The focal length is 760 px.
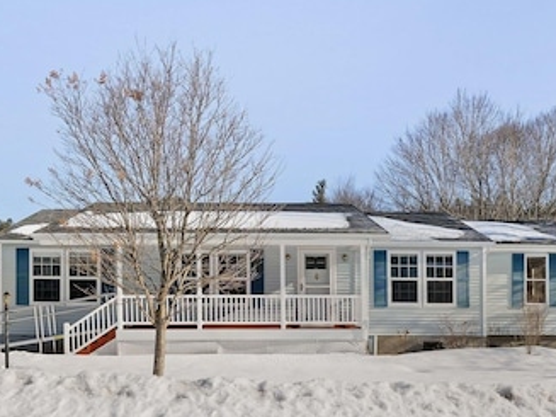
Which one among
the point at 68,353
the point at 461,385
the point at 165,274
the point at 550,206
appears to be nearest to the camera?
the point at 461,385

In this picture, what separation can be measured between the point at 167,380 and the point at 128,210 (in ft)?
10.3

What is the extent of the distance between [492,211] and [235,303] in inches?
945

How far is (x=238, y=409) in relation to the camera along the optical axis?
8446 mm

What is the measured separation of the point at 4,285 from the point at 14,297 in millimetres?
388

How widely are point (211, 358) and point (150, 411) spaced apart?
6.47m

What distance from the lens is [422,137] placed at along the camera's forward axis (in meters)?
41.3

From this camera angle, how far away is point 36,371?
9.24 meters

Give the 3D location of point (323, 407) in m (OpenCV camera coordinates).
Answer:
(0.51, 2.25, 8.53)

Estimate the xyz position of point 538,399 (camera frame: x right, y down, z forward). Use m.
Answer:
(2.93, 2.16, 8.73)

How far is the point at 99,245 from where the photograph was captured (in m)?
12.0

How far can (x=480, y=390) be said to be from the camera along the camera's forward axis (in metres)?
8.87

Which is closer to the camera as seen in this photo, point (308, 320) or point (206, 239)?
point (206, 239)

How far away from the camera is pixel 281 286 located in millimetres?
17205

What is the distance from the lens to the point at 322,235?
58.6 ft

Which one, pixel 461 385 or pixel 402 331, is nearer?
pixel 461 385

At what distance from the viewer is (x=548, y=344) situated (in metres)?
20.4

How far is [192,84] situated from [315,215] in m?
10.2

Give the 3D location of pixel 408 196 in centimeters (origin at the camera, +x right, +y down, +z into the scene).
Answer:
(708, -63, 4183)

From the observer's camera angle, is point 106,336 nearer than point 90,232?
No

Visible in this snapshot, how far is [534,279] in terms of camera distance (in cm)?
2084

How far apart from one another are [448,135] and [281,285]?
2525 centimetres

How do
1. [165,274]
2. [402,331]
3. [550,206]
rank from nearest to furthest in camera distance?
1. [165,274]
2. [402,331]
3. [550,206]
